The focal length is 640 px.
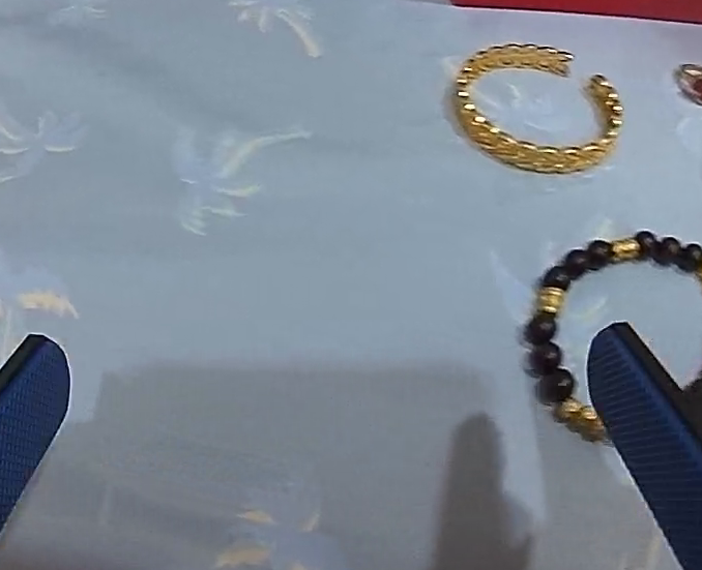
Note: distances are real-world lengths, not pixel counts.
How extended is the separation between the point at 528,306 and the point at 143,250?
0.108 metres

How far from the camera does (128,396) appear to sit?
152mm

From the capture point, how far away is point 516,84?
214 mm

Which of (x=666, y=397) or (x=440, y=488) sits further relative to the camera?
(x=440, y=488)

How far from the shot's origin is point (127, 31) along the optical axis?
0.769 ft

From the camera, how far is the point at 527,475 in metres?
0.141

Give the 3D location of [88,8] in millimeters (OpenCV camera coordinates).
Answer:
(-117, -119, 245)

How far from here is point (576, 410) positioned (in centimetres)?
14.6

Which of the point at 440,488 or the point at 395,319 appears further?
the point at 395,319

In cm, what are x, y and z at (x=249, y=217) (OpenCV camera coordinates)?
(-2.9, -1.9, 18.2)

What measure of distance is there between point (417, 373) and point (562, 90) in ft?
0.399

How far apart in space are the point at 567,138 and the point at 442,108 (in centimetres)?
4.4

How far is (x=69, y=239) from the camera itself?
0.177m

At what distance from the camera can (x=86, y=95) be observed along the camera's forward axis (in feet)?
0.698

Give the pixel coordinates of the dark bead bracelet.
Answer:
[634,323]

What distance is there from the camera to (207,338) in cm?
16.2

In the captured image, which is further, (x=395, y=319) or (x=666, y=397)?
(x=395, y=319)

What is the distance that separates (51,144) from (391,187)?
0.386ft
